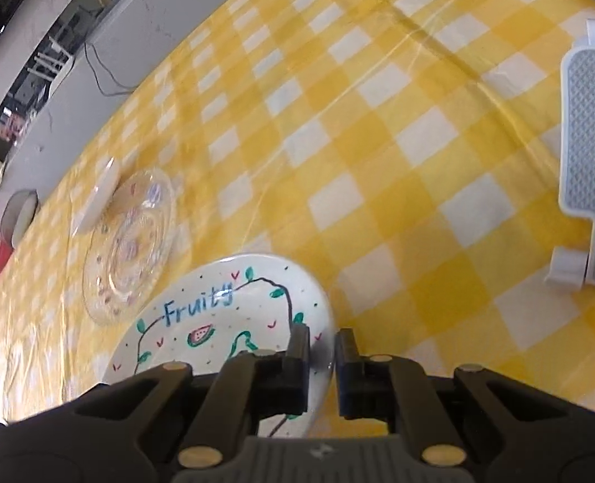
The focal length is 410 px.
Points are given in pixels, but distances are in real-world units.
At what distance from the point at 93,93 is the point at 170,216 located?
1.586m

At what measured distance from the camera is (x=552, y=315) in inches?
5.93

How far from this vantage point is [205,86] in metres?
0.396

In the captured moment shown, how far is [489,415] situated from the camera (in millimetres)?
65

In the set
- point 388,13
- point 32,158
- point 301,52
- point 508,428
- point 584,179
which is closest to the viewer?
point 508,428

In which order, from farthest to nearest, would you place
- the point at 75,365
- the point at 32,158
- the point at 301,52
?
the point at 32,158 → the point at 75,365 → the point at 301,52

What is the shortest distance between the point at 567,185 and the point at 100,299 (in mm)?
387

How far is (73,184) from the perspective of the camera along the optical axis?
54.6 centimetres

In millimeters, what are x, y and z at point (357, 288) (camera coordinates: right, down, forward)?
(31, 24, 214)

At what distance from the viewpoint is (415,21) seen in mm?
259

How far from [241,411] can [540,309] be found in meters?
0.141

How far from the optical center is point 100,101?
1619 millimetres

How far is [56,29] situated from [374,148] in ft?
6.353

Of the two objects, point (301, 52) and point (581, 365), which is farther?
point (301, 52)

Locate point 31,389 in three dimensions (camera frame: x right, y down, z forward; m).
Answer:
(-0.341, 0.186, 0.428)

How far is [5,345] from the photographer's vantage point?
1.796ft

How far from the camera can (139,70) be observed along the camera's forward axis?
1570 millimetres

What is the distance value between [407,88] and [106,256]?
1.042ft

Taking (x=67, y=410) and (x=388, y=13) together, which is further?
(x=388, y=13)

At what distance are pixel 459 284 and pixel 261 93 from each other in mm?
231

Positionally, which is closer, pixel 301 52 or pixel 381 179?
pixel 381 179

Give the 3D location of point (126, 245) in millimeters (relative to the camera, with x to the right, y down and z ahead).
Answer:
(-161, 4, 370)

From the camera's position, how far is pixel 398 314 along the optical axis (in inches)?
7.69
